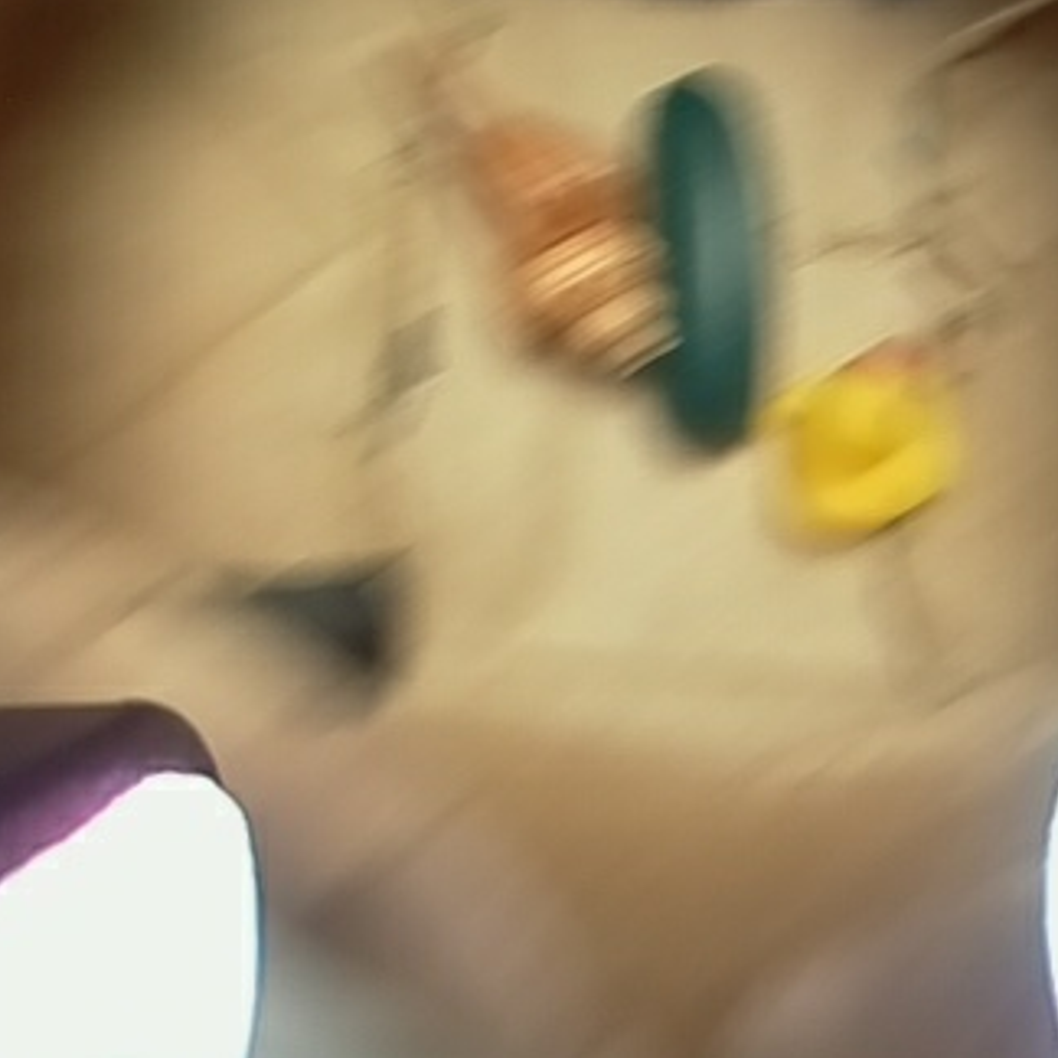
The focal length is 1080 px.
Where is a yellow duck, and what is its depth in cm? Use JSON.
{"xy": [866, 435], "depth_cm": 21.9}
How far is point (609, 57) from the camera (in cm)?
23.4
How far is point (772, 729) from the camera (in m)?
0.21
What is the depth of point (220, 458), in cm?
20.7
